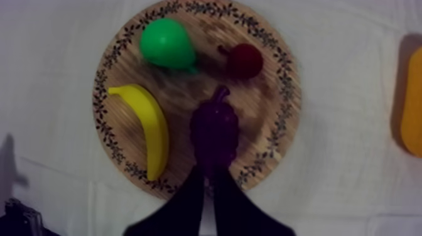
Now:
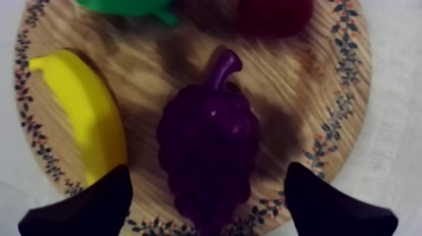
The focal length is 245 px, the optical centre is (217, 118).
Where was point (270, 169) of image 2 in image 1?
[249, 148]
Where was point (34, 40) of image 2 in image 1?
[110, 76]
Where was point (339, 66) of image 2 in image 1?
[281, 90]
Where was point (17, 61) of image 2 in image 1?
[96, 88]
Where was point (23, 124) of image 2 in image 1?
[98, 127]
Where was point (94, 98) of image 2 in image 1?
[155, 109]
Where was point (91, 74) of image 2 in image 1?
[152, 97]
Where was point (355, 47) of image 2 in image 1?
[290, 79]
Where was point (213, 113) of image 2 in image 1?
[216, 112]
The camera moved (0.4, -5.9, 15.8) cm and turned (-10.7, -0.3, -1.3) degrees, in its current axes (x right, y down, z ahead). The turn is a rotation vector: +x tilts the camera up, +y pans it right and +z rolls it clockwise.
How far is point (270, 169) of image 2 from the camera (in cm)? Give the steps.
In image 1: (249, 148)
Lens distortion: small
With the camera's turn undone = (249, 148) rotated by (10.7, 0.3, 1.3) degrees = (250, 103)
Shift in y = 103 - 169 = -66 px
Pixels from centre = 103 - 118 = -15 px
Depth = (focal length * move down - pixels from centre * move ahead) / shift = (245 * (-5.9) - (-15) * 15.8) / (-66) = (-1445.5 - (-237)) / (-66) = -1208.5 / (-66) = 18.3 cm
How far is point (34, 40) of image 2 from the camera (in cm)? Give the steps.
In image 1: (110, 76)
Lens distortion: too large to triangulate
Depth ≈ 16.2 cm
